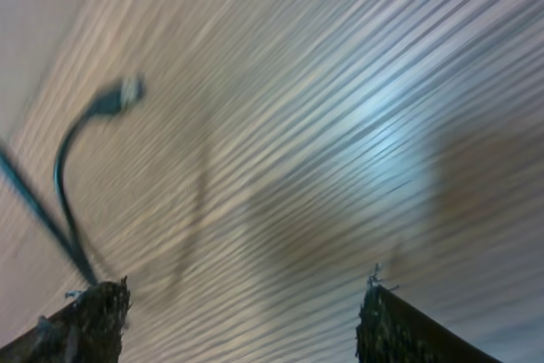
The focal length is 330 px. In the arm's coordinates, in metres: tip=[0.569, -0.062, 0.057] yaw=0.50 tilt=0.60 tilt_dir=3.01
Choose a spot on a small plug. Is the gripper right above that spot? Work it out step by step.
Small plug: pixel (119, 97)
Spot straight below the gripper: (308, 248)
Error right in the image ≈ -0.120 m
Error up in the image ≈ 0.075 m
Image right, in the arm's axes = (cos(yaw), sin(yaw)) = (cos(0.50), sin(0.50)) = (0.878, 0.479)
Image up, in the arm's axes = (-sin(yaw), cos(yaw)) = (-0.479, 0.878)
Move = error right × image right + error up × image up = -0.120 × (0.878, 0.479) + 0.075 × (-0.479, 0.878) = (-0.141, 0.008) m
Target = tip + move = (0.569, -0.062) + (-0.141, 0.008) = (0.428, -0.054) m
Length of the move = √((-0.141)² + 0.008²) = 0.141 m
Lined up (within 0.02 m)? 0.141 ≥ 0.02, so no
